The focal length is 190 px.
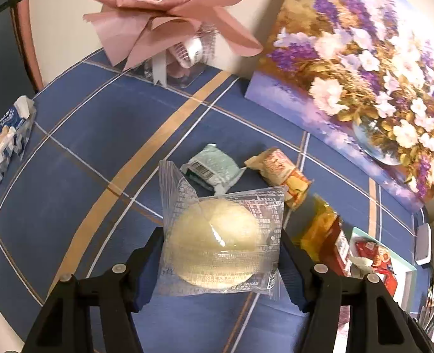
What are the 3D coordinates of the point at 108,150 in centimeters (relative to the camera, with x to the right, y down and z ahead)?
(-17.1, -4.1, 26.7)

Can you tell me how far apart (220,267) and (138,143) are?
0.25 m

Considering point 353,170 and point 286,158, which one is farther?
point 353,170

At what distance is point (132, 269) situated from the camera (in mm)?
71

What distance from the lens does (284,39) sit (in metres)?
0.27

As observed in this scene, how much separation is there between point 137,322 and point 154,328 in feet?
0.07

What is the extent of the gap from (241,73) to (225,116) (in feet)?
0.57

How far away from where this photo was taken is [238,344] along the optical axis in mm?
170

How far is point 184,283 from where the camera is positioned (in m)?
0.10

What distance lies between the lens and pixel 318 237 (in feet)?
0.73

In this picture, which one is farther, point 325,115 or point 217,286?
point 325,115

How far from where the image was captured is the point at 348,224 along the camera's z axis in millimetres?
283

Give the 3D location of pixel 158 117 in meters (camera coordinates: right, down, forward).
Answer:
(-0.102, -0.105, 0.319)

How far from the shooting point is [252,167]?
0.909 feet

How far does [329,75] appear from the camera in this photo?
27.9 centimetres

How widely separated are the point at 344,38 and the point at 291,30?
0.332ft

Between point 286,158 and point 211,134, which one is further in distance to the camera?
point 211,134
